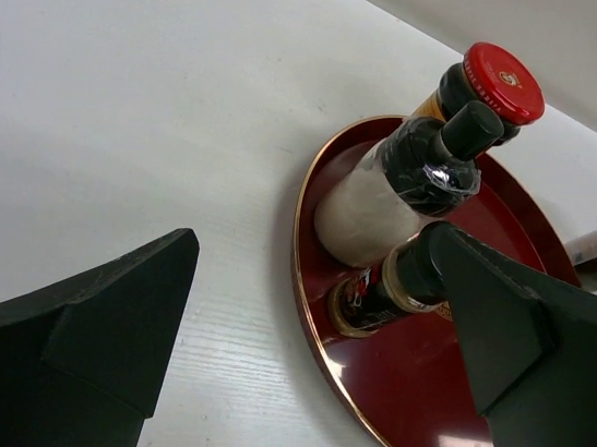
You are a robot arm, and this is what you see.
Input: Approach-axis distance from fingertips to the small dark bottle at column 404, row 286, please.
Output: 0.8 inches.
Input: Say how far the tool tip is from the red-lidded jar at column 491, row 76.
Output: 7.2 inches.
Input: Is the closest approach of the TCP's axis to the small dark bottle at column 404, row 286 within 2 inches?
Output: No.
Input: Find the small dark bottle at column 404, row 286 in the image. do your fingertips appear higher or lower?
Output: Higher.
